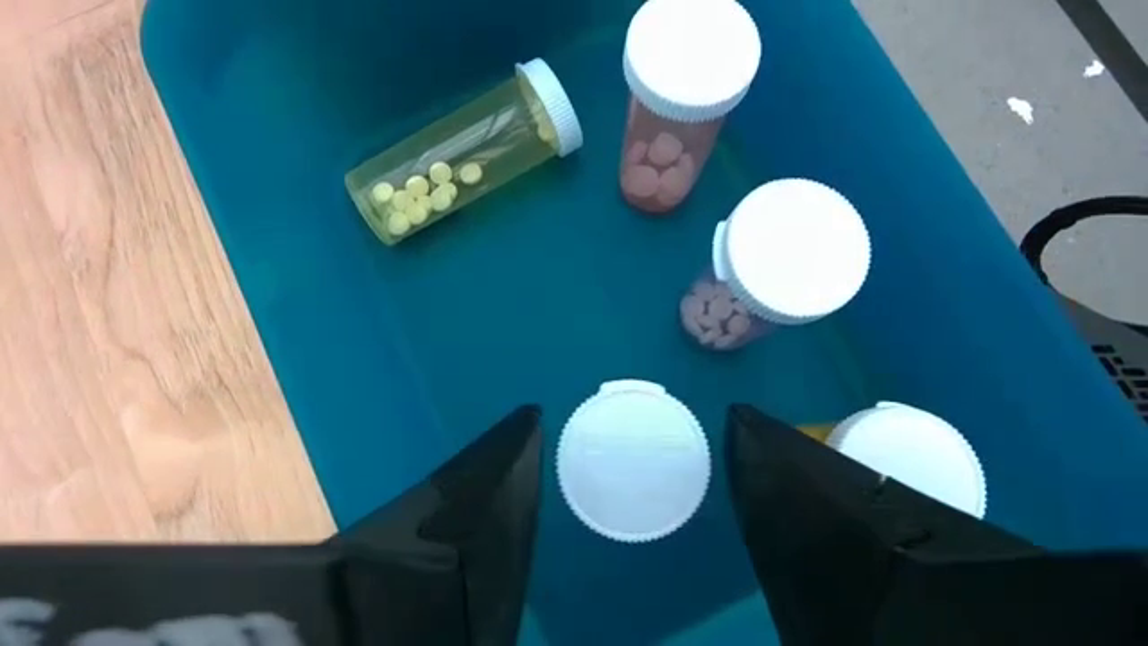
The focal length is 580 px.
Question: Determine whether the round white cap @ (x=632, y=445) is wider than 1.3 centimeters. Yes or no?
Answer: yes

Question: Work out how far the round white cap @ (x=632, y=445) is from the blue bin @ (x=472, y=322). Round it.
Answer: 8 centimeters

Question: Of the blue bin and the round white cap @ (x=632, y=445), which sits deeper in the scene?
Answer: the blue bin

